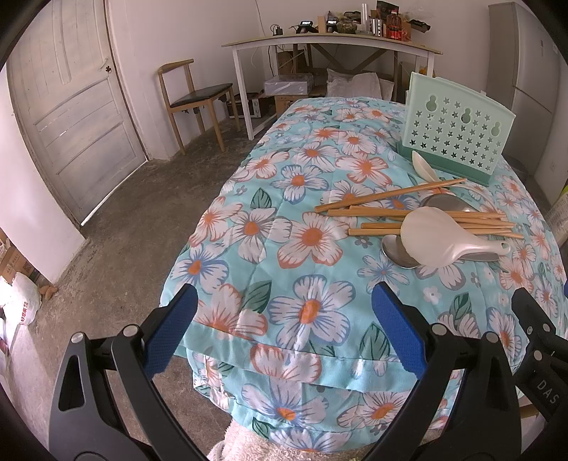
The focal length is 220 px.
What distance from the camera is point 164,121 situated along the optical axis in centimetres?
131.0

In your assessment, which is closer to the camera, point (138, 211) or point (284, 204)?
point (284, 204)

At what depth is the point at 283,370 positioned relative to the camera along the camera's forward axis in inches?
5.47

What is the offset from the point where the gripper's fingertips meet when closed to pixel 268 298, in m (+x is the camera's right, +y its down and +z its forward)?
(-0.013, 0.025, 0.040)

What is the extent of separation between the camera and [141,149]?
4.609 feet

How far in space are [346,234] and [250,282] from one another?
101mm

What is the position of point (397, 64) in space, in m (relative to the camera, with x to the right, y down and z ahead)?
(0.941, -1.351, 1.266)

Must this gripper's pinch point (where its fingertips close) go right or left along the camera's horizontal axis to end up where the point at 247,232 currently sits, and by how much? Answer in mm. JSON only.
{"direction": "left", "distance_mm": 37}

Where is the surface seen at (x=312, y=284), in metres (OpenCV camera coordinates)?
(0.023, 0.048, 0.175)

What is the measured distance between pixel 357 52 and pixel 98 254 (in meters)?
2.593

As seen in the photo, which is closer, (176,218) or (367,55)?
(176,218)

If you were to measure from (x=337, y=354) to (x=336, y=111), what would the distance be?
0.437 metres

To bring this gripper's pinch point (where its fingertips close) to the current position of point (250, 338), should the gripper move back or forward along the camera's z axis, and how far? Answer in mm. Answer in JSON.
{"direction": "forward", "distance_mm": 22}

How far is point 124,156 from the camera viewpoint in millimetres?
1273

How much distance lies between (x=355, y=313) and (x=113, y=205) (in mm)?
1593

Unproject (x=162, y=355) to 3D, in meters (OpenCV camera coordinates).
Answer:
(-0.049, 0.051, 0.064)

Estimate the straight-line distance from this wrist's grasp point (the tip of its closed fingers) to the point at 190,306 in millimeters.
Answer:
59

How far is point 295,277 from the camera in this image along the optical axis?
18.1 centimetres

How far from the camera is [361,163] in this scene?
270 mm

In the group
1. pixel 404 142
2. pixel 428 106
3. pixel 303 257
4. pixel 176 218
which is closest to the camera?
pixel 303 257

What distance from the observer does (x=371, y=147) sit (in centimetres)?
29.0

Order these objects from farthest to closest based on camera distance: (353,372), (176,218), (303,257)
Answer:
(176,218) → (303,257) → (353,372)

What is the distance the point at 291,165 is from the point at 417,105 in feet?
0.675

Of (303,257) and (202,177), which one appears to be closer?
(303,257)

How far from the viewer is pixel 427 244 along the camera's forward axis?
0.185 meters

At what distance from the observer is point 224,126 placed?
1.741 metres

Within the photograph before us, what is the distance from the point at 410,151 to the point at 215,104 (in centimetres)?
191.4
